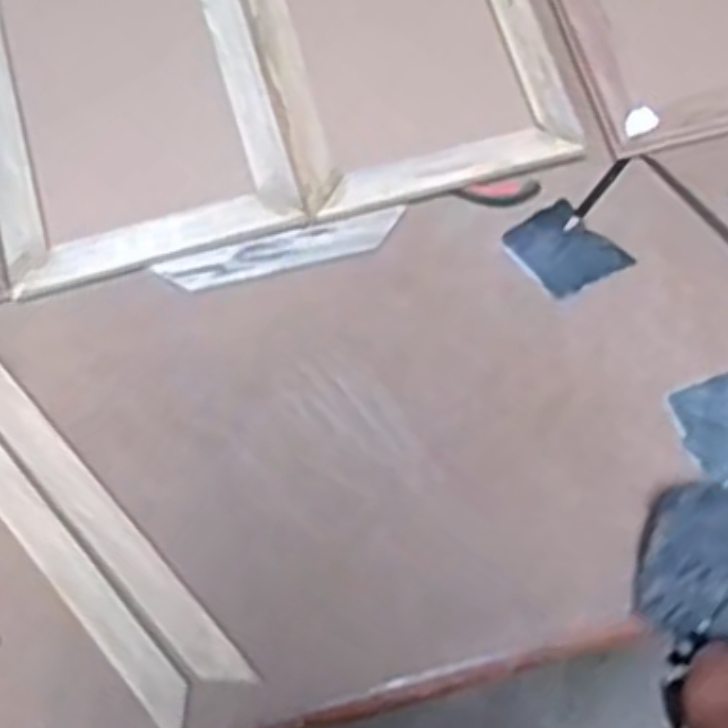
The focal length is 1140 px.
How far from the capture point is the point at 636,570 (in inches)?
28.19

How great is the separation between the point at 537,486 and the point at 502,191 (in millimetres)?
217

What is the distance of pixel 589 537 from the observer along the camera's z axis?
733 mm

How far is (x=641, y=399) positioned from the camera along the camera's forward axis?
0.765m

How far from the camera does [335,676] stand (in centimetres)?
71.7

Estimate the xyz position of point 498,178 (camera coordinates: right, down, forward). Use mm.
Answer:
(97, -133, 812)

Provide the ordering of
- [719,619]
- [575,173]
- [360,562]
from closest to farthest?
[719,619] → [360,562] → [575,173]

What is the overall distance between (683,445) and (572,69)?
293 mm

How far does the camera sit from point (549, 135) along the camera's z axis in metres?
0.810

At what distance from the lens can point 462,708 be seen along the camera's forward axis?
1.437 metres

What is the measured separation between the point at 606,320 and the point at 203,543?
1.028ft

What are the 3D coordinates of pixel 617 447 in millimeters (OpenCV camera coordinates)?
(169, 55, 753)

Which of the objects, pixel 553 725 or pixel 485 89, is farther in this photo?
pixel 553 725

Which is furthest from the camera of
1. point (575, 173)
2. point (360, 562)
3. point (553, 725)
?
point (553, 725)

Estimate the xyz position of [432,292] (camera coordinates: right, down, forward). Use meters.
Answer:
(0.048, -0.051, 0.798)

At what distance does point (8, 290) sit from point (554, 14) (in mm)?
449

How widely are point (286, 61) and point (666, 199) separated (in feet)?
0.974

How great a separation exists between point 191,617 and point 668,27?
0.553 m

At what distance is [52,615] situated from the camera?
0.715 m

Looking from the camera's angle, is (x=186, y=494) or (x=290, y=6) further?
(x=290, y=6)

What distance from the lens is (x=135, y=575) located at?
2.396 feet

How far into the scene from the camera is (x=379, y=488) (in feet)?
2.485

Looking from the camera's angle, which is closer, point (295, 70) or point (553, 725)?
point (295, 70)
